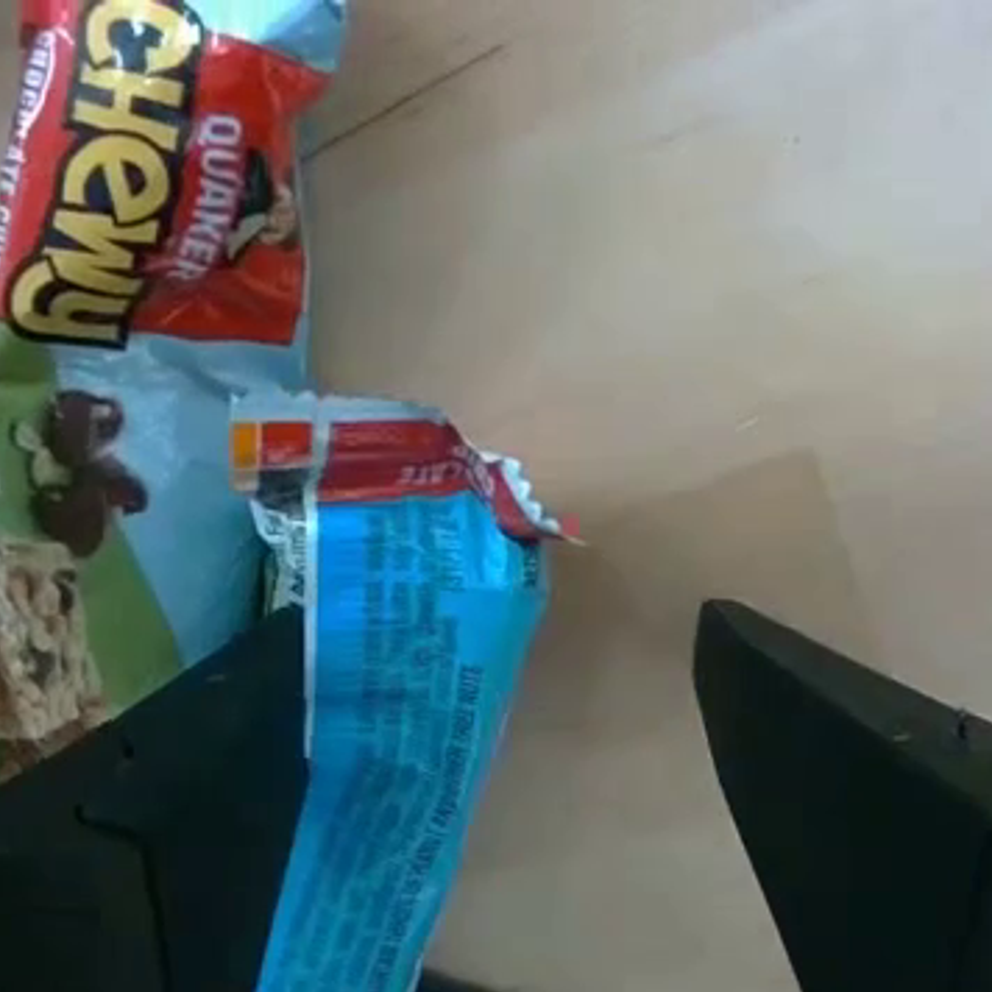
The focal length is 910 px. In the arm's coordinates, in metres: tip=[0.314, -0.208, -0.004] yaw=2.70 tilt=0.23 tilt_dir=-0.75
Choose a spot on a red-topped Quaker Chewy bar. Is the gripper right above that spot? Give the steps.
Red-topped Quaker Chewy bar: pixel (126, 335)
Spot straight below the gripper: (528, 651)
Offset right in the image ≈ -0.040 m
Offset up in the image ≈ 0.038 m
Image right, in the arm's axes = (cos(yaw), sin(yaw)) = (cos(2.70), sin(2.70)) = (-0.904, 0.427)
Image up, in the arm's axes = (-sin(yaw), cos(yaw)) = (-0.427, -0.904)
Move = offset right × image right + offset up × image up = -0.040 × (-0.904, 0.427) + 0.038 × (-0.427, -0.904) = (0.020, -0.051) m
Goal = tip + move = (0.314, -0.208) + (0.020, -0.051) = (0.334, -0.259) m
Distance to move = √(0.020² + (-0.051)²) = 0.055 m
Lined up (within 0.02 m)? 0.055 ≥ 0.02, so no
